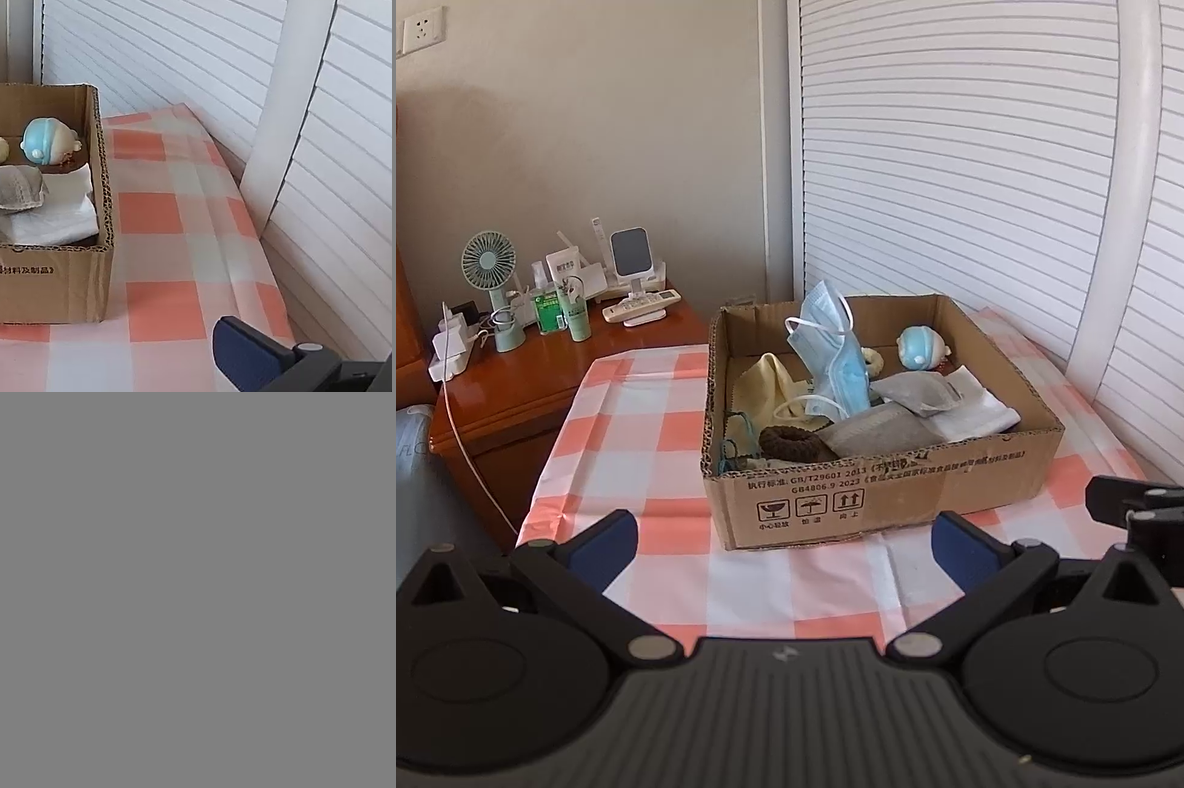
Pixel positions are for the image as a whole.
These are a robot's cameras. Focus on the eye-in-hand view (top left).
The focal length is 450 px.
I'd like the distance from the camera to the point at (194, 380).

From the viewpoint of this photo, the point at (194, 380) is 29.0 cm away.

Where along the depth axis is the small blue toy seen at (47, 141), counting from the camera?

The range from the camera to the small blue toy seen at (47, 141) is 39.9 cm.

Tell me the distance between the camera and the folded white cloth seen at (65, 214).

The folded white cloth seen at (65, 214) is at a depth of 34.4 cm.

Let me know the depth of the point at (169, 182).

In camera coordinates, the point at (169, 182) has a depth of 46.2 cm.

How far does the camera sit from the point at (224, 68)?

The distance between the lens and the point at (224, 68) is 53.4 cm.

Pick the farther one: the point at (51, 328) or the point at (209, 190).

Comparing how far the point at (51, 328) and the point at (209, 190) are from the camera, the farther is the point at (209, 190).

